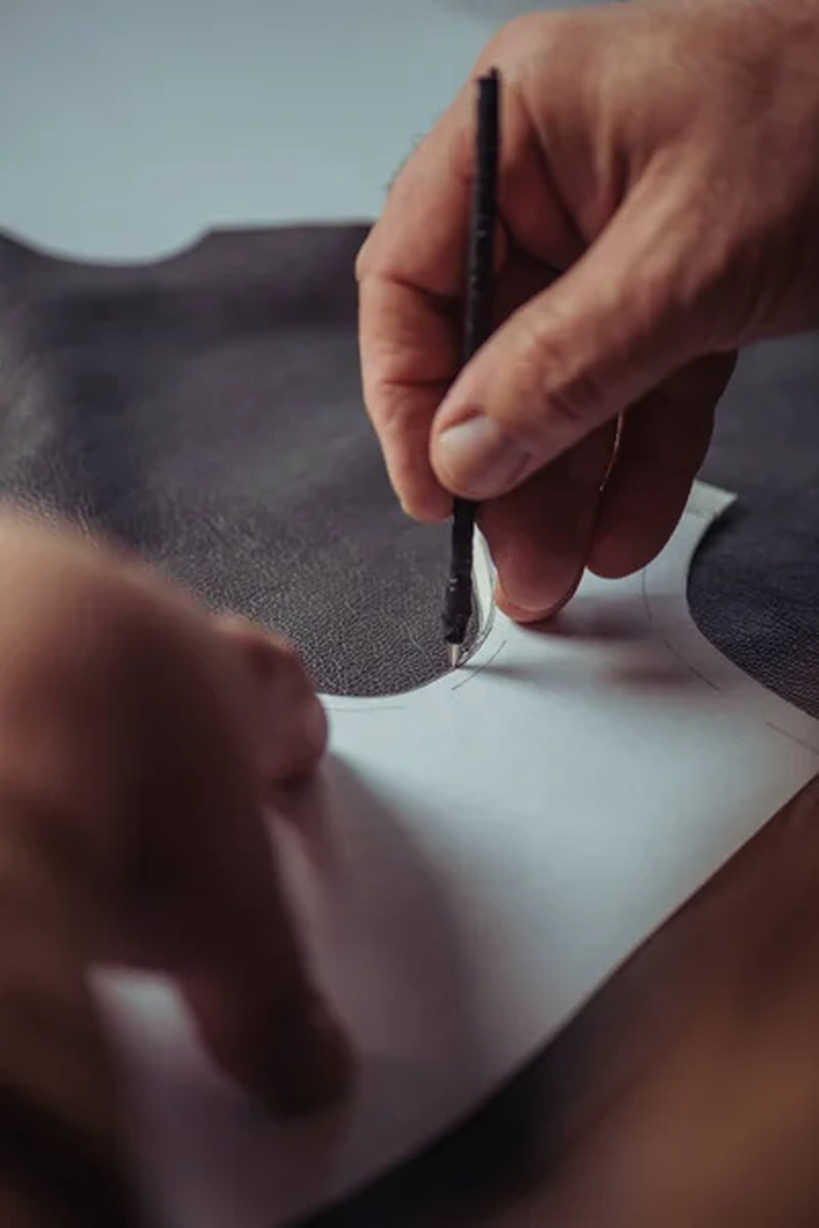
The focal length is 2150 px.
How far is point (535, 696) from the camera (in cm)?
46.2
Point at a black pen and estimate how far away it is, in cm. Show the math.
Pixel: (471, 346)
Endpoints: (455, 666), (492, 72)
Size in pixels = √((492 − 455)² + (666 − 72)²) = 595 px
Physical size ≈ 12.0 cm
Depth = focal length × physical size ÷ size in pixels = 2150 × 12.0 ÷ 595 = 43.4 cm
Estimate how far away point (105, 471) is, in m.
0.557
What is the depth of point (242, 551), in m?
0.530
